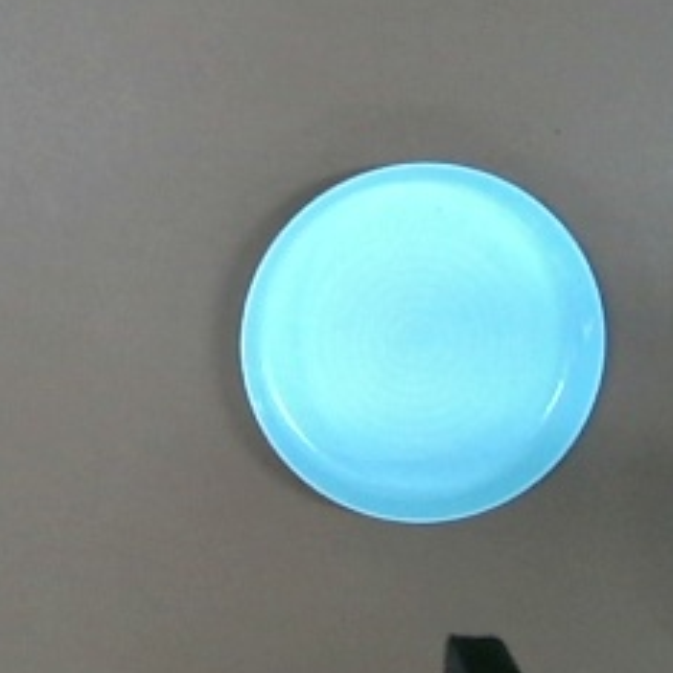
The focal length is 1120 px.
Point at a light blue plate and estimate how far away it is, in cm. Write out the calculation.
Location: (421, 335)
Endpoints: (243, 343), (602, 343)
Size in the image = 602 - 243 = 359 px
True size ≈ 18.5 cm
Distance from the camera = focal length × true size / size in the image = 1120 × 18.5 / 359 = 57.7 cm
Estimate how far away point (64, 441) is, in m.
0.599
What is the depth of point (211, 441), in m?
0.597
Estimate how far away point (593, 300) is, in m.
0.570
